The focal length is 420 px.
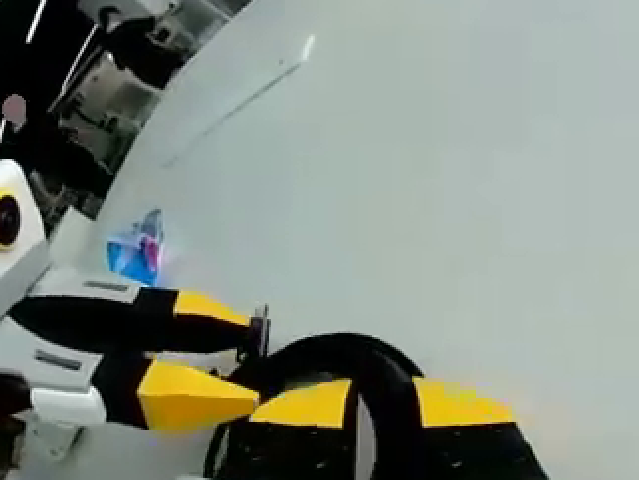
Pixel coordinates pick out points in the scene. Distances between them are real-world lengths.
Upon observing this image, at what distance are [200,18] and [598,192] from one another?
3091mm

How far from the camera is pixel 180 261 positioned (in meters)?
0.378

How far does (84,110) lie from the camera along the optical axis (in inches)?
181.62

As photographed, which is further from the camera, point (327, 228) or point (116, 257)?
point (116, 257)

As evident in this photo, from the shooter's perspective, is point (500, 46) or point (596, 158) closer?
point (596, 158)

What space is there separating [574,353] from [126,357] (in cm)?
16.1

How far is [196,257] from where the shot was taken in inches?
13.88

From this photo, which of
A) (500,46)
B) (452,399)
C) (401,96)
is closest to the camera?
(452,399)

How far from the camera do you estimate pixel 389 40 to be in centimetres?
30.0

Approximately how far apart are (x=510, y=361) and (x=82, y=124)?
5.634 m

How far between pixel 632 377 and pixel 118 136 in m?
5.288

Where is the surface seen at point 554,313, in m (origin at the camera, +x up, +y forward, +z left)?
(-0.027, 0.124, -0.077)

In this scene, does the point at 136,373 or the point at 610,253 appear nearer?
the point at 610,253

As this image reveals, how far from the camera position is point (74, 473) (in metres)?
0.370

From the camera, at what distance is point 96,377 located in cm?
13.7

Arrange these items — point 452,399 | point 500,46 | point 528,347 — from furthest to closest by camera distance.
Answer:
1. point 500,46
2. point 528,347
3. point 452,399

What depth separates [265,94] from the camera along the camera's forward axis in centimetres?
43.8

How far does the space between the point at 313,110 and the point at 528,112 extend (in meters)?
0.194

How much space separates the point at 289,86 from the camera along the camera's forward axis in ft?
1.304

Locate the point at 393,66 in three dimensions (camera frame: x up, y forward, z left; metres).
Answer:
(0.122, 0.275, -0.050)

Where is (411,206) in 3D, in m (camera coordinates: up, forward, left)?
(0.016, 0.198, -0.044)

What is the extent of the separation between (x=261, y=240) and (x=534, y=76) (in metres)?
0.197

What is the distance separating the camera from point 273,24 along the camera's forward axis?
0.605 m
